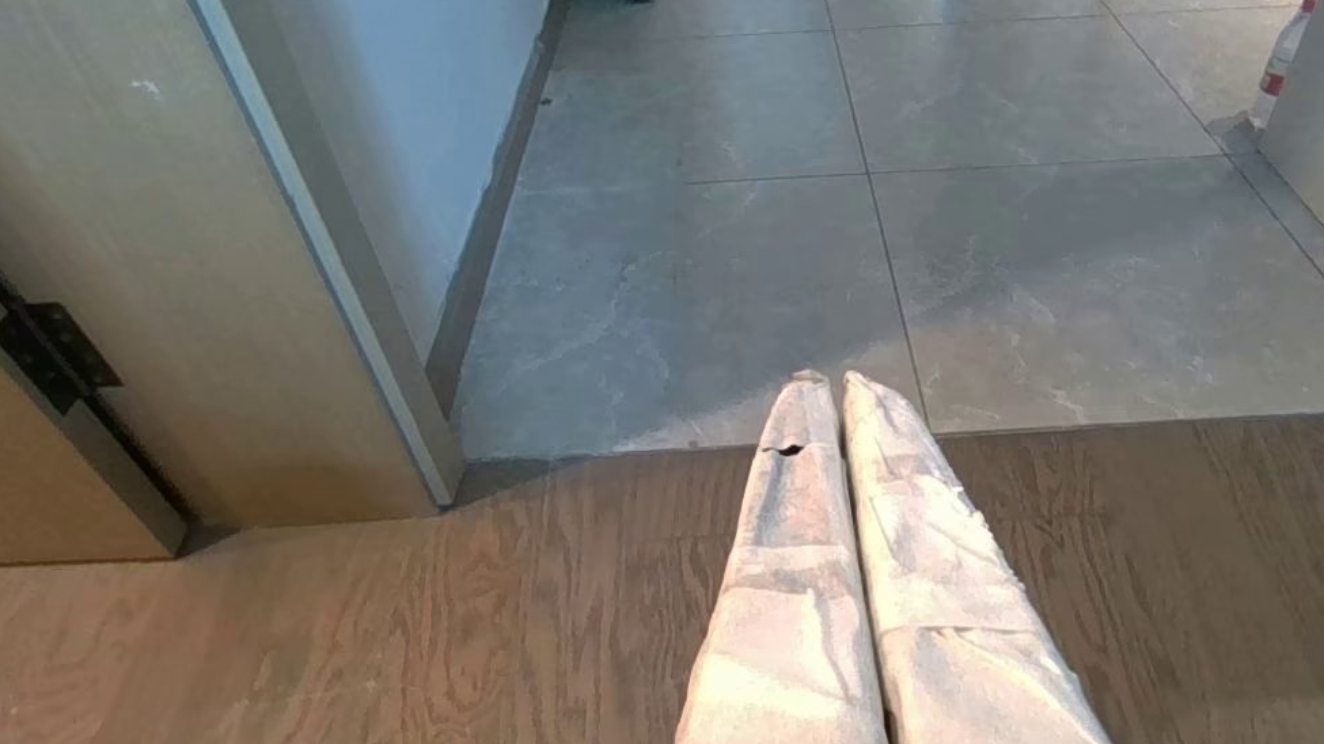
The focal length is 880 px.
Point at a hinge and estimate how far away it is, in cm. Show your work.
Position in the image: (35, 331)
Edges: (30, 378), (82, 332)
Span in the image = sqrt((82 - 30)**2 + (378 - 332)**2) = 69 px
True span ~ 6.0 cm
Depth = focal length * true span / span in the image = 880 * 6.0 / 69 = 76.5 cm
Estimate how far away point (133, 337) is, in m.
0.791
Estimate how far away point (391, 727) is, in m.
0.813
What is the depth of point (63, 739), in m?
0.814
